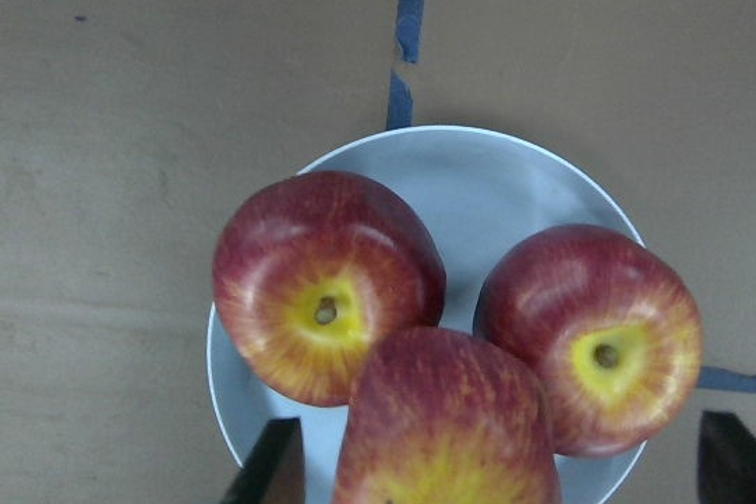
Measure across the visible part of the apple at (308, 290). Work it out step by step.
True size ≈ 7.1 cm
Edge pixels: (239, 351), (406, 204)
Apparent size = √((406 - 239)² + (351 - 204)²) = 222 px
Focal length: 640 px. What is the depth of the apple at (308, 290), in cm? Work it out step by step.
Depth = focal length × true size / apparent size = 640 × 7.1 / 222 = 20.5 cm
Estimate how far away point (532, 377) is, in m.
0.175
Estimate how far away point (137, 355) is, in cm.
27.1
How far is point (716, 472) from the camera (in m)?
0.135
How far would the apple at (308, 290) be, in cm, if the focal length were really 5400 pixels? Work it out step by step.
Depth = focal length × true size / apparent size = 5400 × 7.1 / 222 = 172.7 cm
